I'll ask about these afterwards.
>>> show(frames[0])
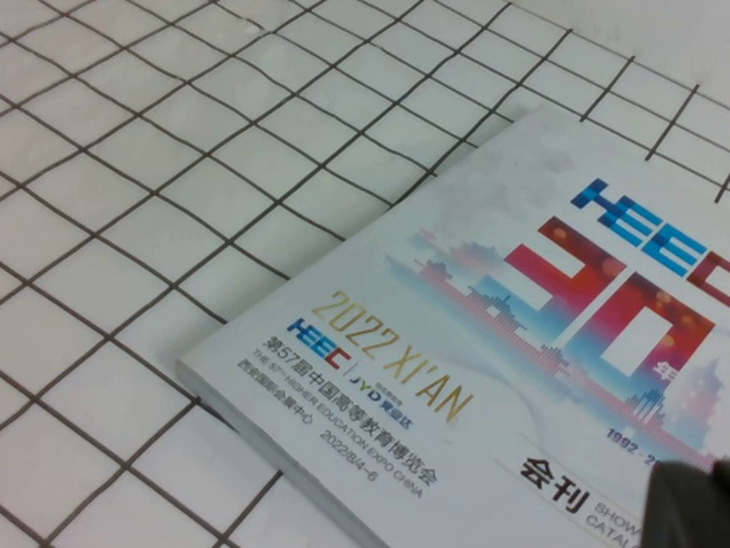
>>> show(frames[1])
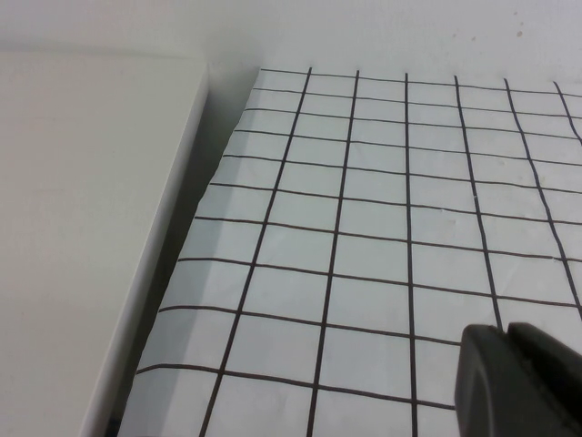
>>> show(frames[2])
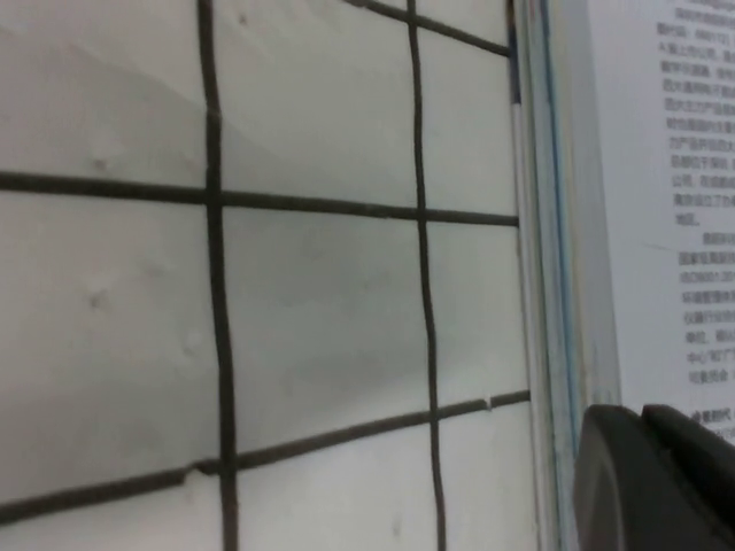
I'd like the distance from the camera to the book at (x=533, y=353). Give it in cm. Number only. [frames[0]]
38.0
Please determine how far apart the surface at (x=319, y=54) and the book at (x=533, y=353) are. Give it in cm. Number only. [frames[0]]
26.4
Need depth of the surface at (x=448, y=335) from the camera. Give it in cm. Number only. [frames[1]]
29.7
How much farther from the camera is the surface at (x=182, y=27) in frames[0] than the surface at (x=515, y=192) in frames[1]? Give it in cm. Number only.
12.7
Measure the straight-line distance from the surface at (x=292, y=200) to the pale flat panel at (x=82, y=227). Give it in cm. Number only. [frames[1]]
14.3
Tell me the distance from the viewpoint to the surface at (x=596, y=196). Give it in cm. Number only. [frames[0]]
46.4
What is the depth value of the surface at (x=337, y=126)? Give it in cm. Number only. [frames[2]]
30.4
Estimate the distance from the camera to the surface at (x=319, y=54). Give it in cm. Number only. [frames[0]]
53.6
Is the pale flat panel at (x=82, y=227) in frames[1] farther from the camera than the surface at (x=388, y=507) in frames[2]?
yes
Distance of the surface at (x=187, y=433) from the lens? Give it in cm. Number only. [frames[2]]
25.1
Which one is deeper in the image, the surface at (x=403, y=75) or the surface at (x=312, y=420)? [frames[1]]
surface at (x=403, y=75)
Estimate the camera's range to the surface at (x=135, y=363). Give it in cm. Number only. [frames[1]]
31.7
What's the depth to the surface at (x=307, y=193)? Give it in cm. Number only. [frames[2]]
29.1
